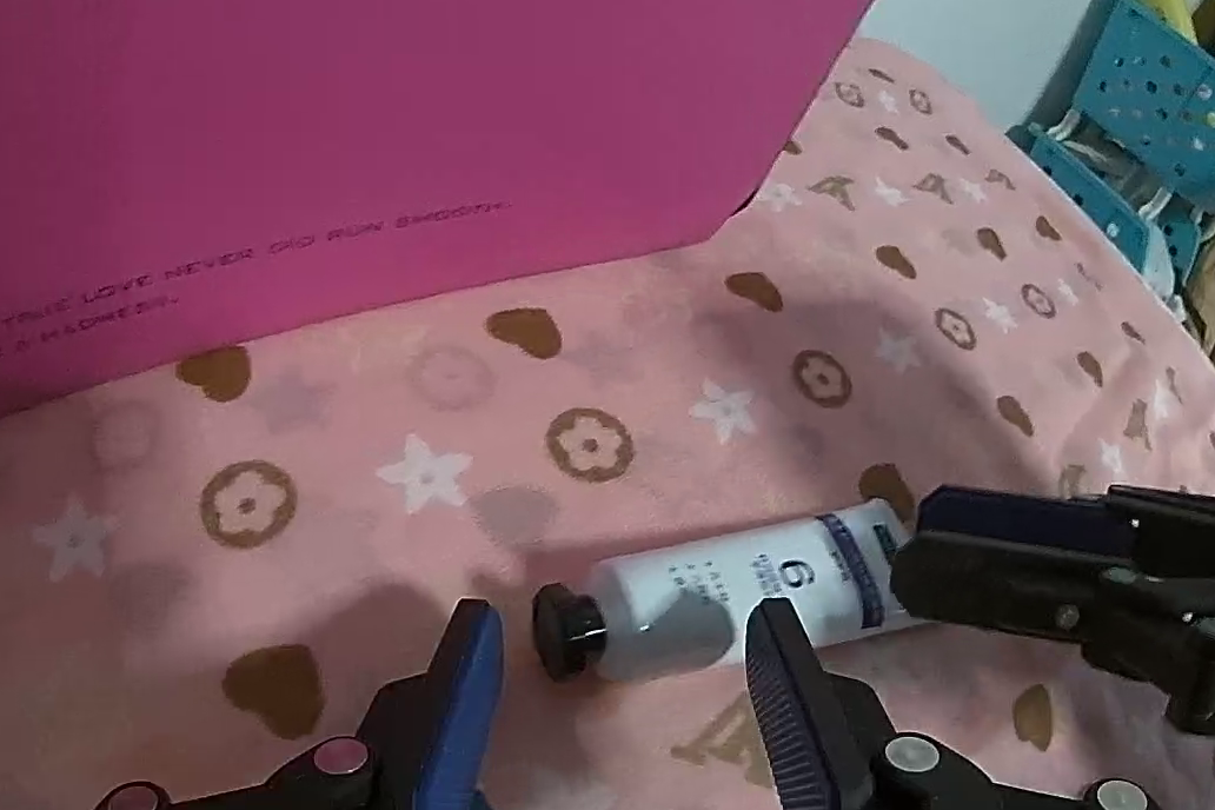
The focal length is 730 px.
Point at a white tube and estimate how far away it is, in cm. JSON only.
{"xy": [657, 611], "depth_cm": 12.7}
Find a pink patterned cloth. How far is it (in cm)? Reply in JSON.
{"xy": [180, 573], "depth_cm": 12.1}
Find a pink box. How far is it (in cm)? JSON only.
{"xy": [488, 101], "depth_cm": 13.7}
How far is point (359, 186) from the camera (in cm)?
13.8
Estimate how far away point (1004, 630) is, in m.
0.126
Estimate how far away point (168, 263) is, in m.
0.124
